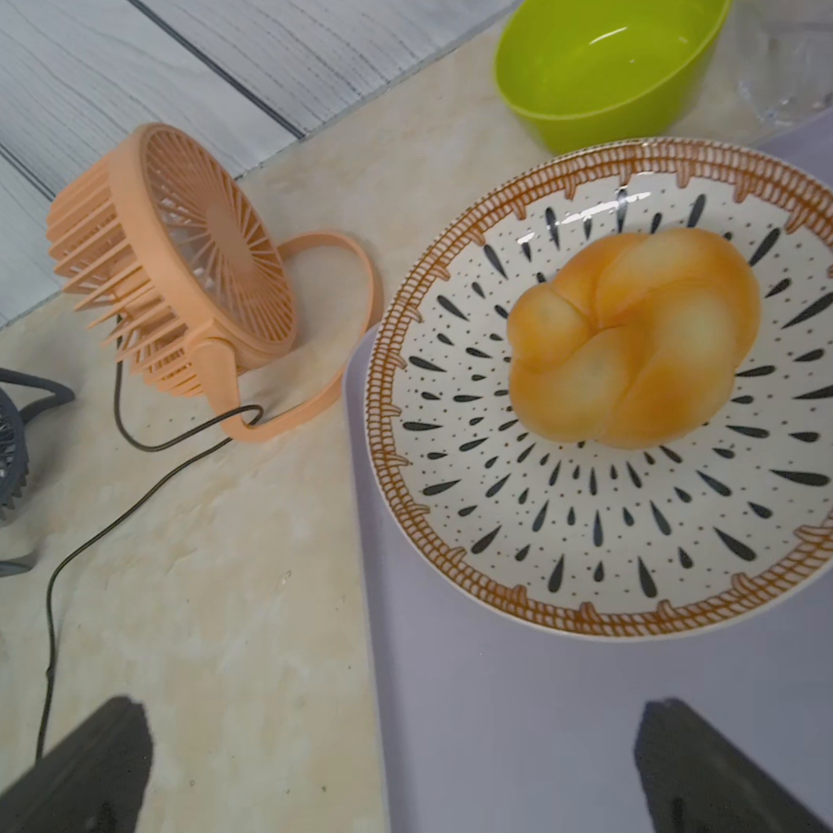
How far should the hand move laterally to line up with the patterned plate at (599,541) (millimeters)? Return JSON. Use signs: + is right. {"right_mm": 80}
Would a 200 mm advance of the TCP along its approach vector fall short of the patterned plate at (599,541)? Return JSON. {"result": false}
